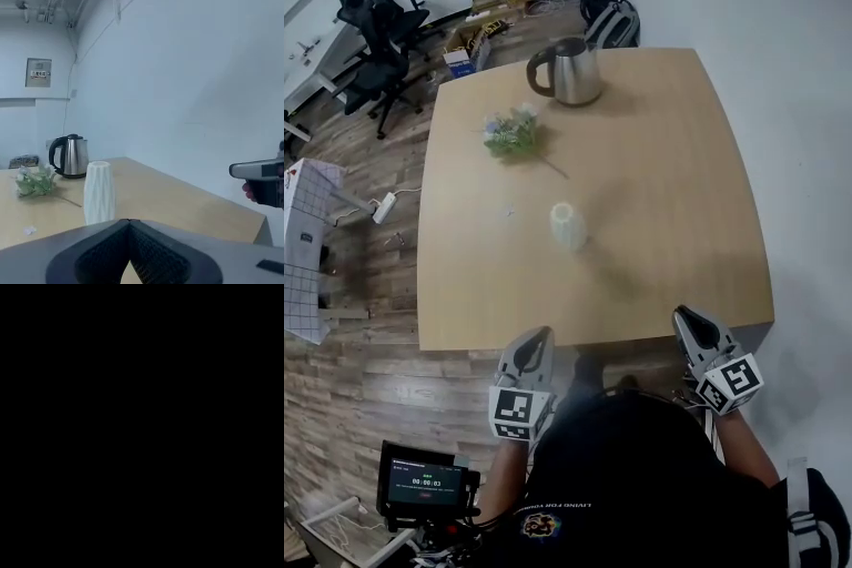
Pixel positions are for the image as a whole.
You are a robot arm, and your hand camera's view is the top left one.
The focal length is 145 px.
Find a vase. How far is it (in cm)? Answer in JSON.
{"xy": [99, 192], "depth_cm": 27.6}
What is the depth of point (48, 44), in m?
2.12
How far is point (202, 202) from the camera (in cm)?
51.5
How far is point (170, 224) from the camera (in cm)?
39.9
